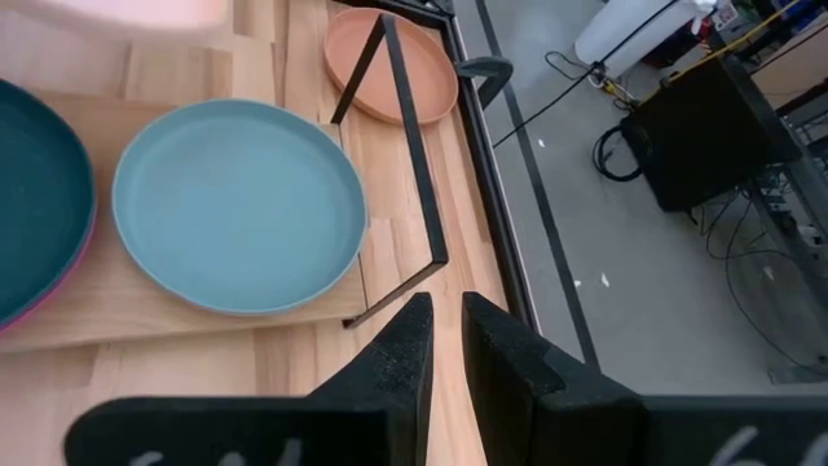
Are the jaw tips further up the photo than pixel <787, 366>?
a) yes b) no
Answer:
a
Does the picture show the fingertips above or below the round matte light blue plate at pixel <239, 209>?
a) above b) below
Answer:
b
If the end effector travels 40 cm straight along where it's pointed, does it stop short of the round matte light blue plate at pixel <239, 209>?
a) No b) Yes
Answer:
a
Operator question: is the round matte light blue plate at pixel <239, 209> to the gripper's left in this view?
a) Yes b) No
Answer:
a
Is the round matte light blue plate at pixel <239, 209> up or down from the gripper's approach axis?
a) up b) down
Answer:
b
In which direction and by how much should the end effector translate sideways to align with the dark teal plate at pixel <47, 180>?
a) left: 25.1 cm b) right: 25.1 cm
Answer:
a
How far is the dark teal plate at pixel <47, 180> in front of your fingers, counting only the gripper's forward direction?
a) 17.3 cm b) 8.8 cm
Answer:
a
